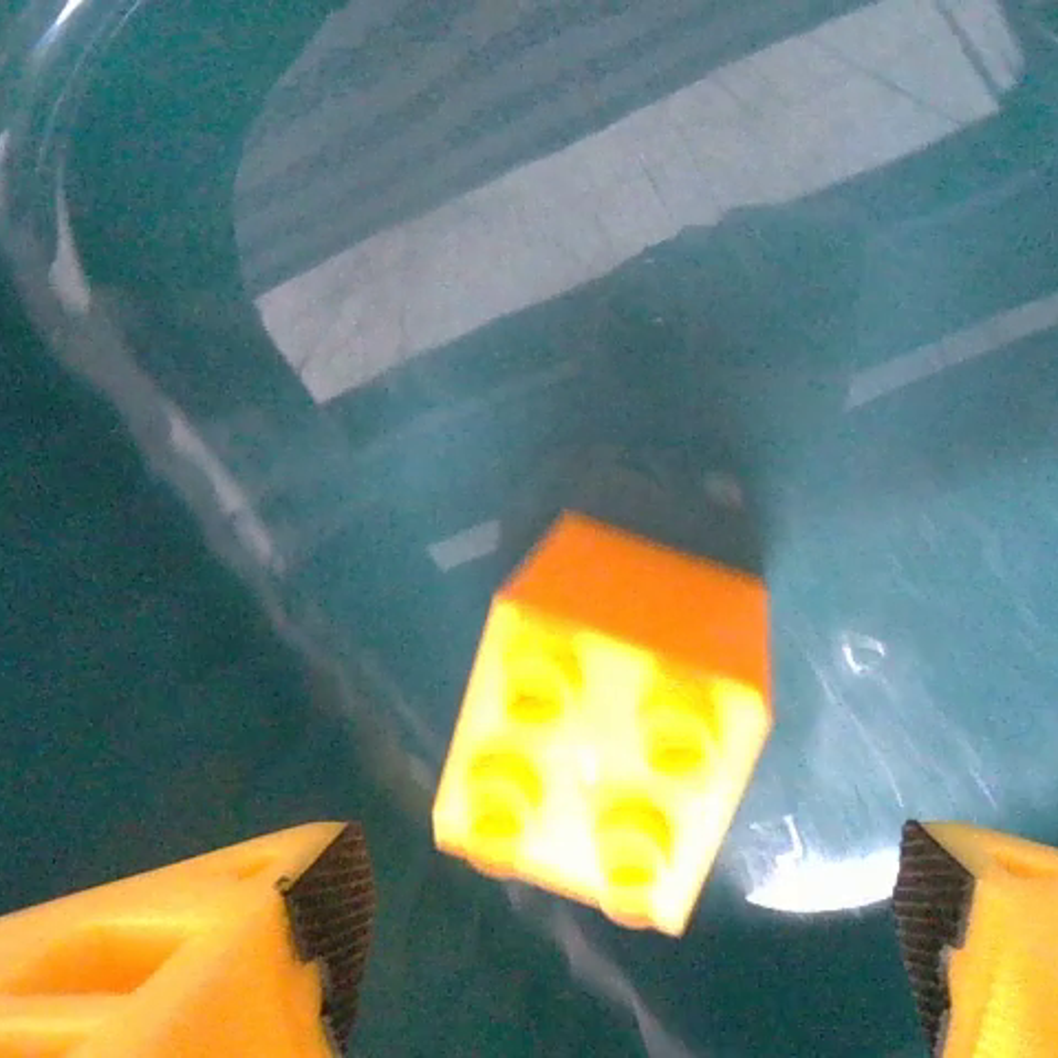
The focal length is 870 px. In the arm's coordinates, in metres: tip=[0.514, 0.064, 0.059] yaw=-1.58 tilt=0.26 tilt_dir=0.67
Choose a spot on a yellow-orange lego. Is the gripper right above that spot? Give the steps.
Yellow-orange lego: pixel (605, 746)
Spot straight below the gripper: (641, 845)
Gap right in the picture ≈ -0.004 m
Gap up in the picture ≈ 0.011 m
Picture right, in the arm's axes = (cos(yaw), sin(yaw)) = (cos(-1.58), sin(-1.58)) = (-0.009, -1.000)
Picture up, in the arm's axes = (-sin(yaw), cos(yaw)) = (1.000, -0.009)
Move = gap right * picture right + gap up * picture up = -0.004 * (-0.009, -1.000) + 0.011 * (1.000, -0.009) = (0.011, 0.004) m
Target = tip + move = (0.514, 0.064) + (0.011, 0.004) = (0.525, 0.068) m
Distance to move = sqrt(0.011^2 + 0.004^2) = 0.012 m
Lined up (within 0.02 m)? 0.012 < 0.02, so yes
